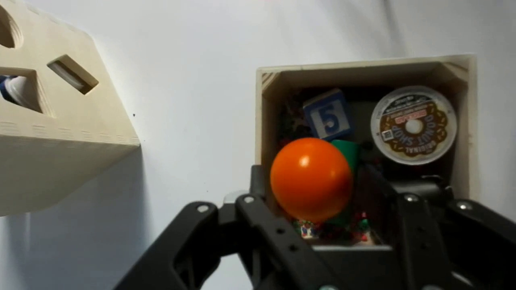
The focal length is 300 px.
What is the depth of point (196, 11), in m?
0.285
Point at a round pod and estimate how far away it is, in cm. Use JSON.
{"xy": [414, 125], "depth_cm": 18.2}
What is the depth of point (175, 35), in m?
0.290
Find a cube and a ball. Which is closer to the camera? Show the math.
Cube: at (328, 115), depth ≈ 20.7 cm
Ball: at (311, 179), depth ≈ 16.2 cm
Depths: 16.2 < 20.7
Answer: ball
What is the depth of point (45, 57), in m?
0.238
